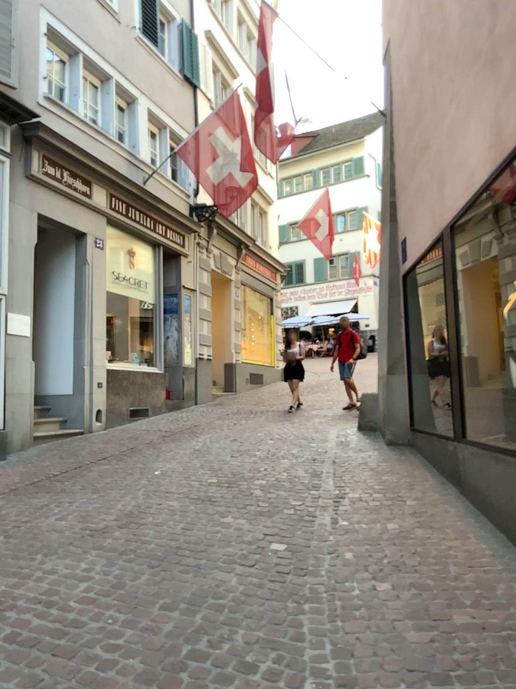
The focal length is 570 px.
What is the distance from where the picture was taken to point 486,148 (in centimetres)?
393

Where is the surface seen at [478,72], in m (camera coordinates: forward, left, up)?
(3.91, -1.52, 1.81)

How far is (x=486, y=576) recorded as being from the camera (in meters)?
3.10

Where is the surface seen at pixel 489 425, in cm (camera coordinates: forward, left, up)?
(437, -178, -68)

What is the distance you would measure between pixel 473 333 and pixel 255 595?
2.86 metres

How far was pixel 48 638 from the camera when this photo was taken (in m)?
2.46

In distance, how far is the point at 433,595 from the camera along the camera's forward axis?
9.55 ft

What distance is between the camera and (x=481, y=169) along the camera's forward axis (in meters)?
3.98

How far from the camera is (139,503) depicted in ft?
14.5

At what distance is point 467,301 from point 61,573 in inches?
142

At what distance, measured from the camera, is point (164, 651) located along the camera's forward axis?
2408 millimetres

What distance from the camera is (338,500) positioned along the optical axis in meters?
4.53

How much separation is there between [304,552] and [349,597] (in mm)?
631

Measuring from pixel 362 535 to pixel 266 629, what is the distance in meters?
1.33

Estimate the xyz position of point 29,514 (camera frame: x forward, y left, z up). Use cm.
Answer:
(413, 165, -128)

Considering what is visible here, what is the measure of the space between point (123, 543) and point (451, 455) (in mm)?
2808

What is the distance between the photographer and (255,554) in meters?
3.46
